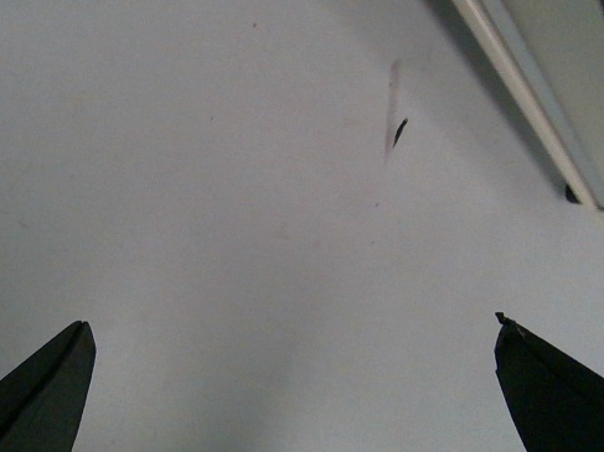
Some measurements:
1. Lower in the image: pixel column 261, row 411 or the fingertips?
pixel column 261, row 411
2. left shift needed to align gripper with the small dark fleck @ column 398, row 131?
no
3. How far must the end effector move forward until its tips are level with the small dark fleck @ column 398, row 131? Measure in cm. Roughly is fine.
13
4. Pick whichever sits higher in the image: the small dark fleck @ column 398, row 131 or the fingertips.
the small dark fleck @ column 398, row 131
